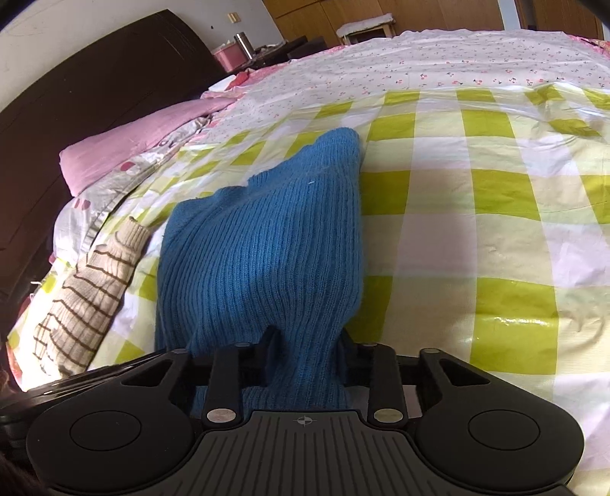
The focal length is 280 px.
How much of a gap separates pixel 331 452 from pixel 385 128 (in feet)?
1.09

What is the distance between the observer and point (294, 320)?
0.448 ft

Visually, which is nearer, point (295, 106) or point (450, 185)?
point (450, 185)

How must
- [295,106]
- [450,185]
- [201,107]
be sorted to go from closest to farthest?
[450,185] < [295,106] < [201,107]

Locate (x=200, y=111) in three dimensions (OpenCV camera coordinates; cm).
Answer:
(-36.1, -51.9, 82.8)

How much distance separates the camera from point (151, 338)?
0.849 ft

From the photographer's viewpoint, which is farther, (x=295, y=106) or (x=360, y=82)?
(x=295, y=106)

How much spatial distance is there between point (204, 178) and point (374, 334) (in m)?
0.39

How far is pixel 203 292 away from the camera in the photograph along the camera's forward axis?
158 millimetres

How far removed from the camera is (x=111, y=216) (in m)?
0.59

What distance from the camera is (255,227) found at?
165mm

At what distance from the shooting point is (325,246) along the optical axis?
0.463ft

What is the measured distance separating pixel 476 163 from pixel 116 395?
28.4 cm

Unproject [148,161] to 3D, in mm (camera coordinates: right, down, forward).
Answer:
(-451, -294, 691)

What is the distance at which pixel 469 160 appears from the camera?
217 mm

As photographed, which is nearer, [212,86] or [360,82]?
[360,82]

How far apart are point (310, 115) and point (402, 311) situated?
389 millimetres

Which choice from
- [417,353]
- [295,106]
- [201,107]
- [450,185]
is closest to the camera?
[417,353]

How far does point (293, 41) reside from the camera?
1270 millimetres

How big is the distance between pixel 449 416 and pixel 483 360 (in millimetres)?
100

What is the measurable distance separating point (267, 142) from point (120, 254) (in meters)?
0.27

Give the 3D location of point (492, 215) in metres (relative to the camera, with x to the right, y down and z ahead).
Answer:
(0.138, -0.035, 0.175)

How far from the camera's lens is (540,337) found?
0.12 metres
